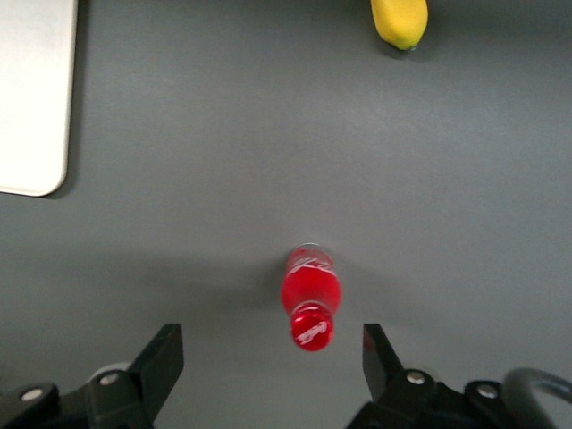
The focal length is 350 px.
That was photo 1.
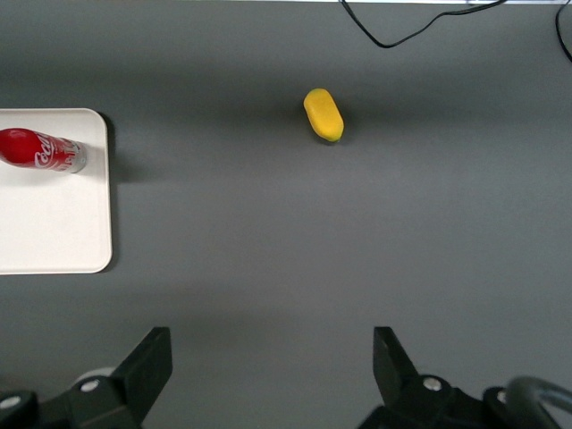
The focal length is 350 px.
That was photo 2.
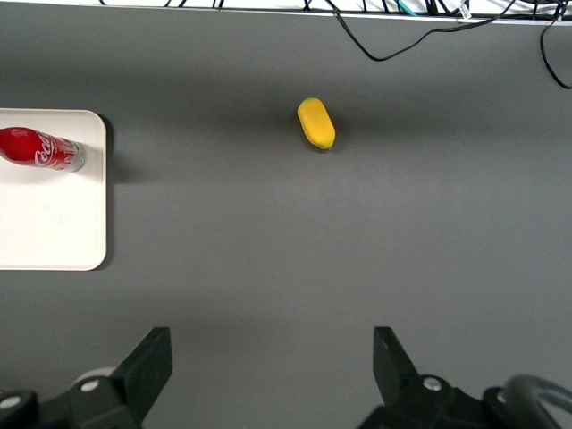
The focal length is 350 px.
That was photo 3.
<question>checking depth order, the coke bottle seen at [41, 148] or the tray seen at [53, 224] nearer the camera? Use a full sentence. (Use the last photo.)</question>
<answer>Between the coke bottle seen at [41, 148] and the tray seen at [53, 224], the one closer to the camera is the coke bottle.</answer>
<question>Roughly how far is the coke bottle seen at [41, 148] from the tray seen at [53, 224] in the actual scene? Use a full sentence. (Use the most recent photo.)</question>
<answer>Going straight from the coke bottle seen at [41, 148] to the tray seen at [53, 224] covers 16.3 cm.</answer>
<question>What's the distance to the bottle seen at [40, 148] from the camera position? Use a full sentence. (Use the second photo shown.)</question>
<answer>Seen from the camera, the bottle seen at [40, 148] lies at a depth of 44.8 cm.</answer>
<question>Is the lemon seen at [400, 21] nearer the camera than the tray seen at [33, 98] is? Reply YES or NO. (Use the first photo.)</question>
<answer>YES</answer>
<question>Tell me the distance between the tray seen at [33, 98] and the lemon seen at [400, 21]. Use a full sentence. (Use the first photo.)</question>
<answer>The lemon seen at [400, 21] lies at a distance from the tray seen at [33, 98] of about 41.3 cm.</answer>
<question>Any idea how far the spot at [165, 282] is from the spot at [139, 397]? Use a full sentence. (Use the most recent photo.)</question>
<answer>The estimated distance from the spot at [139, 397] to the spot at [165, 282] is 50.4 cm.</answer>
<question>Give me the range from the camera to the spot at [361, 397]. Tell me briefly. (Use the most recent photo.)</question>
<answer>The spot at [361, 397] is at a depth of 60.8 cm.</answer>
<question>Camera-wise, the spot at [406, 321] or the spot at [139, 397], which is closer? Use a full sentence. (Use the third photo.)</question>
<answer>Of the spot at [406, 321] and the spot at [139, 397], the one in front from the camera's view is the spot at [139, 397].</answer>
